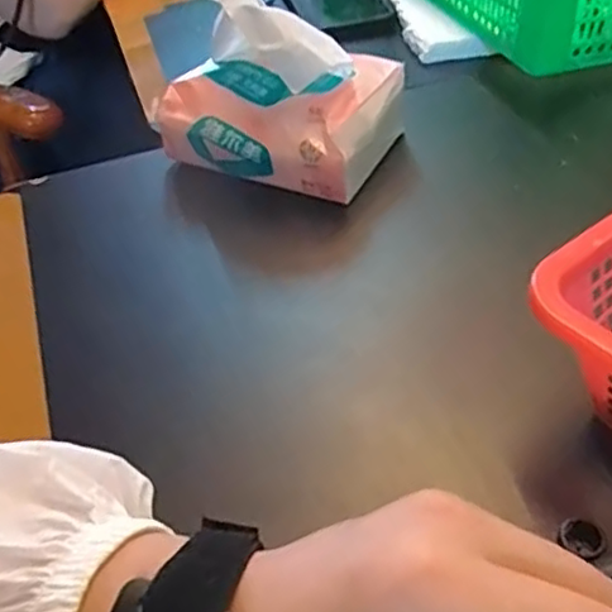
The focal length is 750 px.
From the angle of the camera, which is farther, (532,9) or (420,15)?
(420,15)

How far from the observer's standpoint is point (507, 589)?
0.565ft

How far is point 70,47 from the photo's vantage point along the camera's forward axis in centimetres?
96.2

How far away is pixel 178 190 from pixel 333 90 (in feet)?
0.392

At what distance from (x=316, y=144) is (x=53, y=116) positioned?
46.3 cm

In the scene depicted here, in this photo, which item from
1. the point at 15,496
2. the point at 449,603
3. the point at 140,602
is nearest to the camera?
the point at 449,603

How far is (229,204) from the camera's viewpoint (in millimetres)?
473

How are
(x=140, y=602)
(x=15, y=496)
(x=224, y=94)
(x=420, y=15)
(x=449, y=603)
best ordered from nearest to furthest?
1. (x=449, y=603)
2. (x=140, y=602)
3. (x=15, y=496)
4. (x=224, y=94)
5. (x=420, y=15)

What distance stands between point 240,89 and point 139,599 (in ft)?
1.093

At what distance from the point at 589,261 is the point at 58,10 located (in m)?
0.646

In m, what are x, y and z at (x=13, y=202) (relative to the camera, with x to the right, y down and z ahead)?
(-0.192, -0.068, 0.493)

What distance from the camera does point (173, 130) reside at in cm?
47.6

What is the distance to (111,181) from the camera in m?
0.489

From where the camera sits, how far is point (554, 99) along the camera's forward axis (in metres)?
0.557

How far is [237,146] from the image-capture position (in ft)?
1.501

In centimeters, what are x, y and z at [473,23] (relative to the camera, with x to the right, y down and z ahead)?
(13.6, -22.9, 59.5)

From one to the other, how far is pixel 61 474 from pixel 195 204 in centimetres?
24.2

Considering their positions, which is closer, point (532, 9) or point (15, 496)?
point (15, 496)

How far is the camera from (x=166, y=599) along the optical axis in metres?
0.208

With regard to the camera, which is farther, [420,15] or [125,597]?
[420,15]

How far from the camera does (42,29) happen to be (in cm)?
76.1

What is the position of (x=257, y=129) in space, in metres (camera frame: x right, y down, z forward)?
(-0.029, -0.107, 0.450)

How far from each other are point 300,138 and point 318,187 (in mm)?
31
